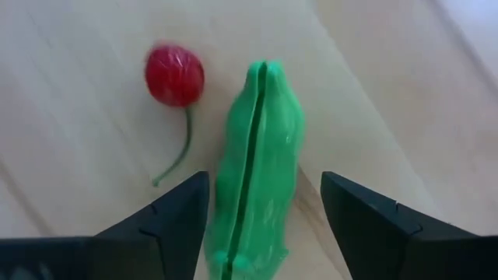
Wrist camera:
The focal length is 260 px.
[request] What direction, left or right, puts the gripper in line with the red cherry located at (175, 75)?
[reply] left
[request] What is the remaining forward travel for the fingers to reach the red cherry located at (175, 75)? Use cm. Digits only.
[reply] 1.1
